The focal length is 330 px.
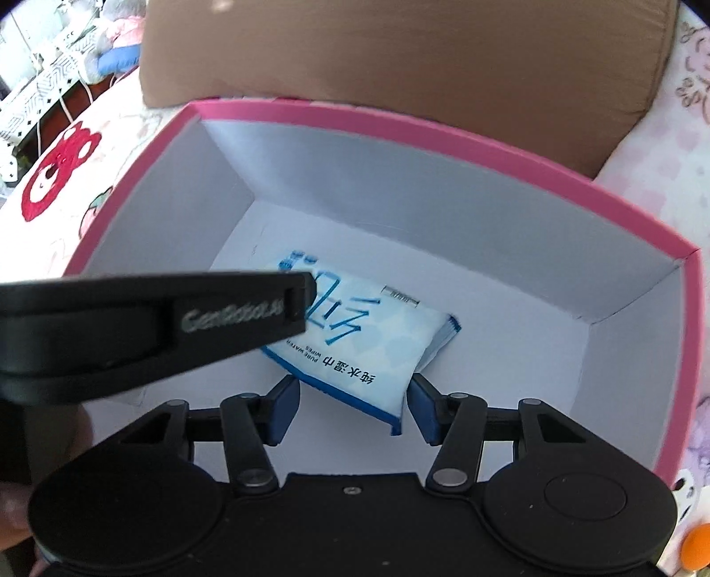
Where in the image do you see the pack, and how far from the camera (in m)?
[368,337], 0.132 m

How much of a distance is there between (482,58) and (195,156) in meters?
0.179

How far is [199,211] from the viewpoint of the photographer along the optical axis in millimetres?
188

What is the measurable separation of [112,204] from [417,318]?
0.163 metres

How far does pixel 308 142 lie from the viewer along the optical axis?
0.485ft

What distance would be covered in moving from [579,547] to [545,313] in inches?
6.54

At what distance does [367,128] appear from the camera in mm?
124

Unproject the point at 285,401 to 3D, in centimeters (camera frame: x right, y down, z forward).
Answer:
(-2.2, 3.1, 10.6)

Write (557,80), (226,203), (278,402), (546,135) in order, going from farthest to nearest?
(226,203), (546,135), (557,80), (278,402)

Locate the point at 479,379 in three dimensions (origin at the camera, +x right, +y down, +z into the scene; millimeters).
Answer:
(72, 40, 175)

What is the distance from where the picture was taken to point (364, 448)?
0.172 meters

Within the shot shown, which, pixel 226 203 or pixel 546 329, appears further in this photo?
pixel 226 203

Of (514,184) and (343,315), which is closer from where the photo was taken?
(514,184)

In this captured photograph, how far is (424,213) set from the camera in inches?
6.26

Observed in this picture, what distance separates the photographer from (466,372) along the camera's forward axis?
0.178 metres

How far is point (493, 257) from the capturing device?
163mm

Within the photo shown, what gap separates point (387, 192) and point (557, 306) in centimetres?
12.1

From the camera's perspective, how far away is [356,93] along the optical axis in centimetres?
21.2

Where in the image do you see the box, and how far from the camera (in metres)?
[400, 191], 0.151 metres
